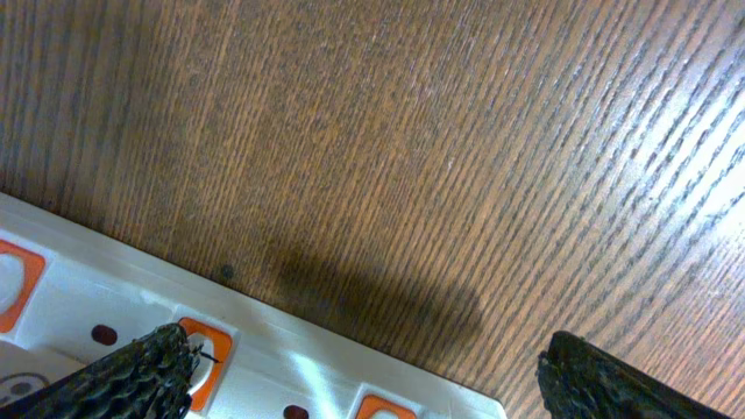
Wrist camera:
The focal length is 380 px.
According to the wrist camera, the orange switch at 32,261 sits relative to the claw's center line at 0.7 inches up.
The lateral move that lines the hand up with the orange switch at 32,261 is 3.5 inches left.
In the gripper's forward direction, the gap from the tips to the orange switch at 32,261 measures 0.5 inches.
